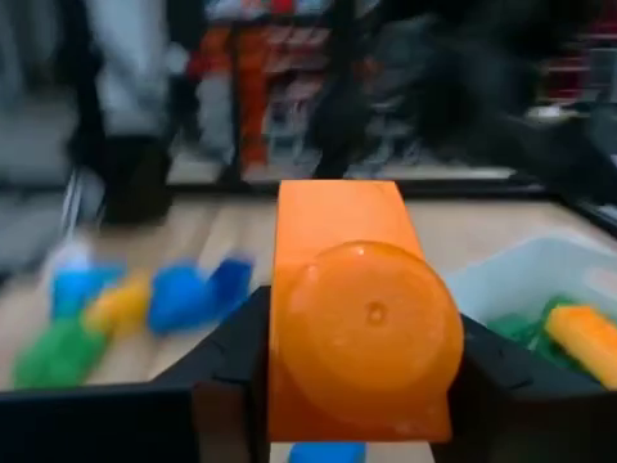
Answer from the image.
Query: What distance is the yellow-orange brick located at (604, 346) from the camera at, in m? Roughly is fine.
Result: 0.28 m, roughly.
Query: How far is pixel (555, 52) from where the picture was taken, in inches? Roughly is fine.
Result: It's about 10 in away.
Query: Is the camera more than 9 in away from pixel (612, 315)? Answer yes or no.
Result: Yes.
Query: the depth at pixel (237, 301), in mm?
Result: 380 mm from the camera.
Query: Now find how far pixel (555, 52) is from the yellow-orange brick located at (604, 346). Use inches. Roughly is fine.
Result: Roughly 8 in.
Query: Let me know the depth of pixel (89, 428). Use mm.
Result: About 35 mm from the camera.
